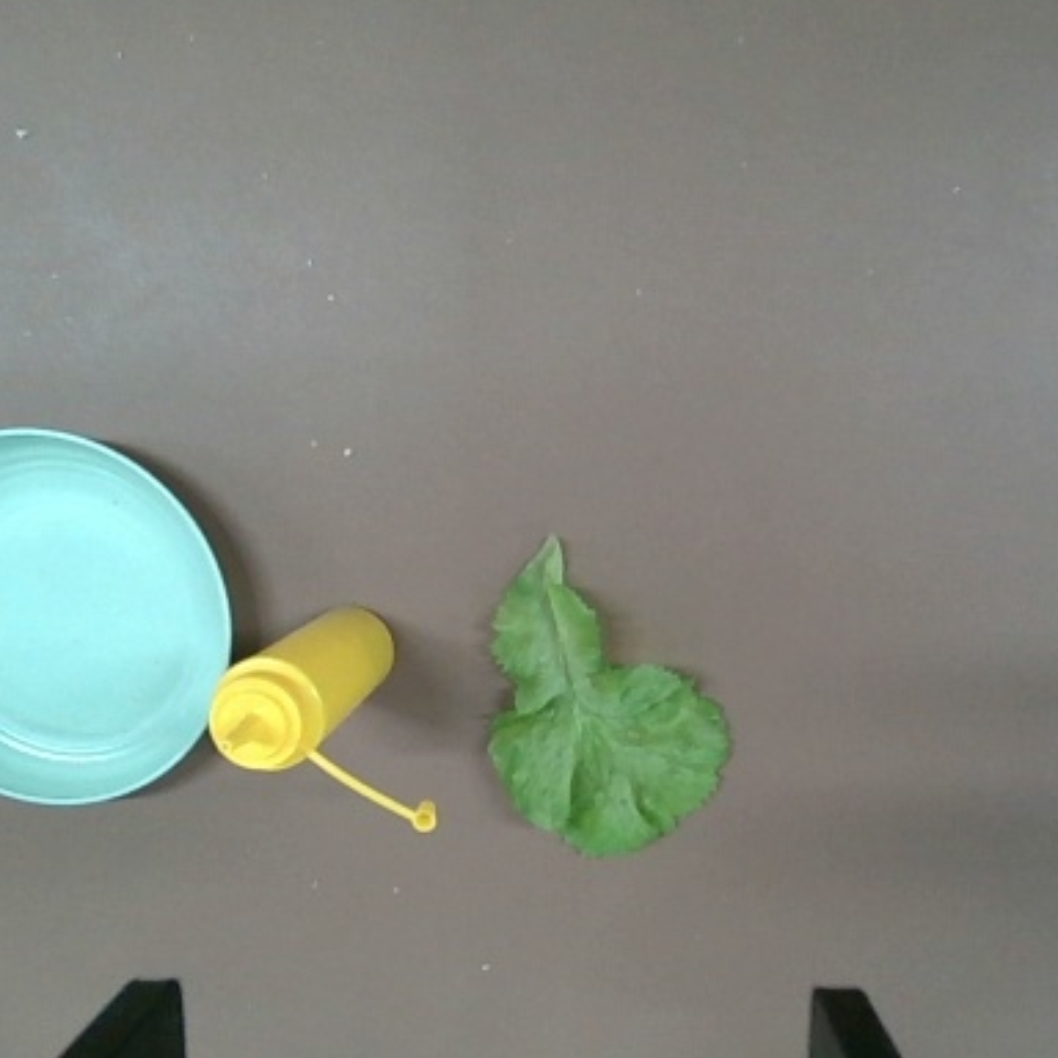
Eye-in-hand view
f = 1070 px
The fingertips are 40.1 cm off the table.
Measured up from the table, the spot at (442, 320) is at 0.0 cm.
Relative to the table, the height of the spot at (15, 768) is 1.6 cm.
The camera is 55.0 cm above the table.
